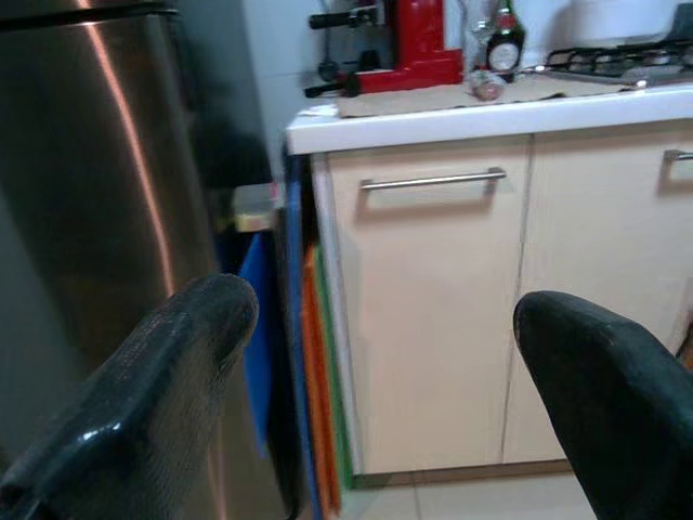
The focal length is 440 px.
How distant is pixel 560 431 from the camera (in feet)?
0.284

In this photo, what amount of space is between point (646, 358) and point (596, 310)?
0.017 metres

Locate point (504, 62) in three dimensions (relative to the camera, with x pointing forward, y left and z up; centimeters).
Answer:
(95.1, -33.4, 43.5)

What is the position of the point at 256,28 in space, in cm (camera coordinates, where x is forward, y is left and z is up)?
(94.3, 20.3, 50.4)

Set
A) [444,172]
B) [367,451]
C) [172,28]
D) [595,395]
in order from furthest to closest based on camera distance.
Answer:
[367,451]
[444,172]
[172,28]
[595,395]

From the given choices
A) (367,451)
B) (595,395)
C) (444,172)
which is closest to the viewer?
(595,395)

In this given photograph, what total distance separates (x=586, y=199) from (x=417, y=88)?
394 mm

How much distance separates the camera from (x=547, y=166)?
0.620 meters

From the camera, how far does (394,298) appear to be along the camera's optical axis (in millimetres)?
704

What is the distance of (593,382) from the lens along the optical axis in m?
0.075

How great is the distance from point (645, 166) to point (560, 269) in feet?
0.610

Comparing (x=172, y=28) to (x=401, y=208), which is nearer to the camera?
(x=172, y=28)

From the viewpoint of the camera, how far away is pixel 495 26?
3.061 ft

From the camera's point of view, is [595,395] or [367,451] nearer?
[595,395]

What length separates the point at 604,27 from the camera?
860 millimetres

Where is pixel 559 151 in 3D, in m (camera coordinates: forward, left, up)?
(0.610, -0.291, 0.155)

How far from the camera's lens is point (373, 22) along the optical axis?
2.897 feet

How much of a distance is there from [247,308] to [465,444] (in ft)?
2.822

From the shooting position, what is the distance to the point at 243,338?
100mm

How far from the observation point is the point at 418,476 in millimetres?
979

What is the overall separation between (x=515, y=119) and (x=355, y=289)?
1.099ft

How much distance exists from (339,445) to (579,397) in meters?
0.857

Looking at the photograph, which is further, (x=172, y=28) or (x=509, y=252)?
(x=509, y=252)
